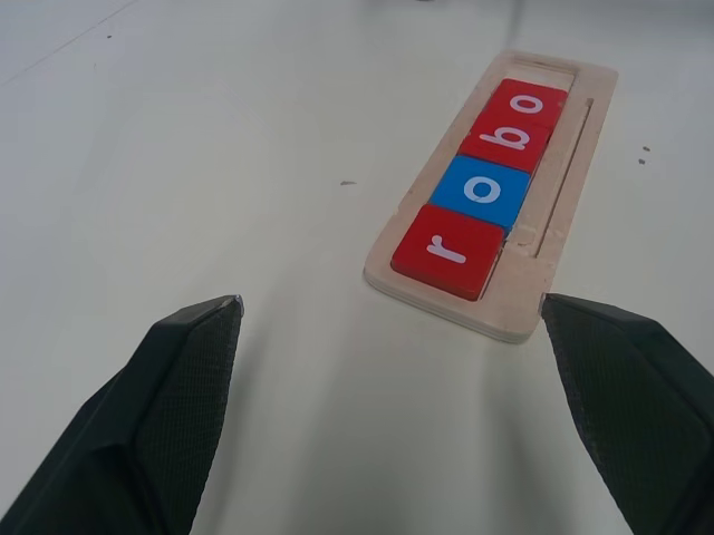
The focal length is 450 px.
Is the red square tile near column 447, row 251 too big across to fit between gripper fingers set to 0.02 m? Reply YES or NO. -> YES
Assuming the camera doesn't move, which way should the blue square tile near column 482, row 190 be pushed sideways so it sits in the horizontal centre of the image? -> left
